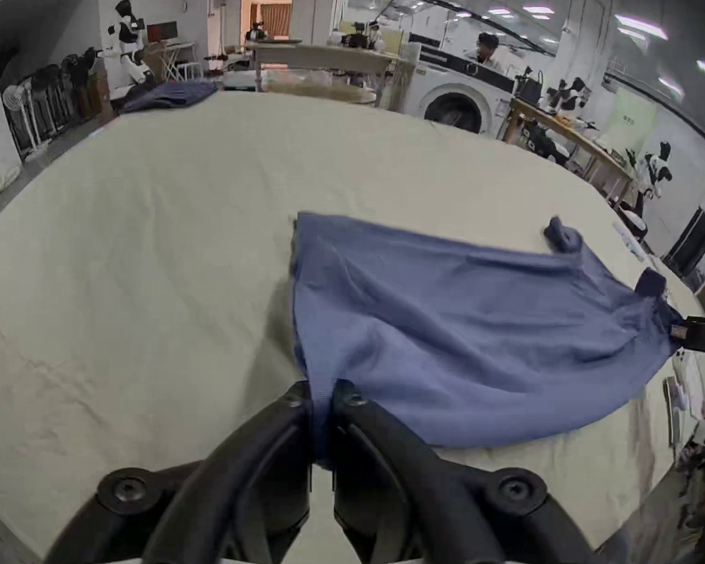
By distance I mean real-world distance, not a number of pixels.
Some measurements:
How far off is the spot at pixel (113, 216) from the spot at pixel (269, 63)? 147.8 cm.
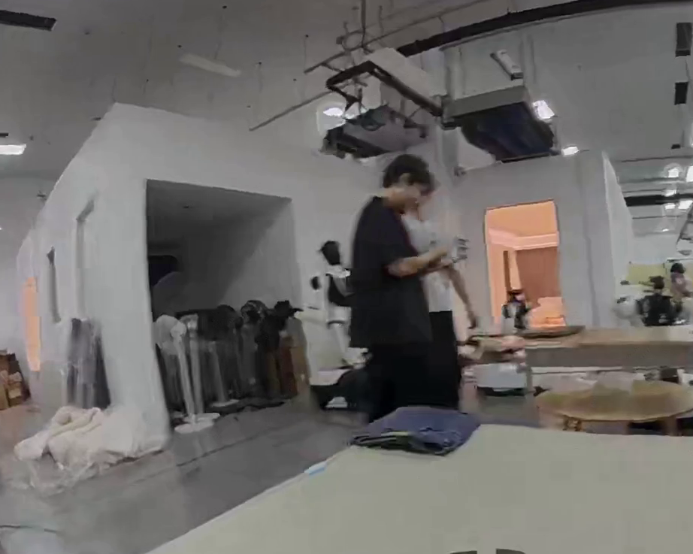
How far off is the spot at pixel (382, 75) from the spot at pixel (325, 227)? 208.4 cm.
